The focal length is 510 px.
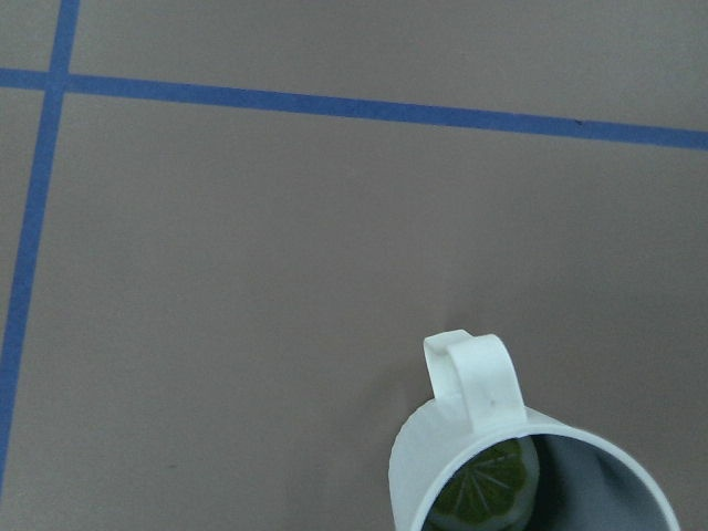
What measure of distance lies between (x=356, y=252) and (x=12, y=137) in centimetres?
18.2

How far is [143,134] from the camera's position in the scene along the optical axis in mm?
258

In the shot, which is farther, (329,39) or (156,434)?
(329,39)

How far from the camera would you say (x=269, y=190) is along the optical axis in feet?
0.84

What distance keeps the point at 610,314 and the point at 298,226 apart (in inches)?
6.25

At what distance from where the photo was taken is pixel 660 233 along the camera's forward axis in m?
0.26

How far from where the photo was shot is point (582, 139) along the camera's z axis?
26.0 cm

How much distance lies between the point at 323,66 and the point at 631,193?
6.60 inches

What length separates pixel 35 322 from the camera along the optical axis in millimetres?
248

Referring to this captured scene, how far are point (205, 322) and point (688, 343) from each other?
235 millimetres

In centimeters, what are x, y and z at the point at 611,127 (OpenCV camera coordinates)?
(13.0, -7.1, 26.1)

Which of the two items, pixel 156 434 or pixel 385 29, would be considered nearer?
pixel 156 434

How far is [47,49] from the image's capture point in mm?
262

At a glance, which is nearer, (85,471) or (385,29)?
(85,471)

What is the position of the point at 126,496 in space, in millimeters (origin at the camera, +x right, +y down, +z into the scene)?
(-107, 107, 241)

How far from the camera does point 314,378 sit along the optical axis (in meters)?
0.25

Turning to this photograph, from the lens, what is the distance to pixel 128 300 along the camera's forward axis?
250mm

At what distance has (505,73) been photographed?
263 millimetres

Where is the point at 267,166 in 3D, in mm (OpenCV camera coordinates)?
(-44, -51, 257)

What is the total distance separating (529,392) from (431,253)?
0.08 m

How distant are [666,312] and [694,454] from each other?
6.8cm
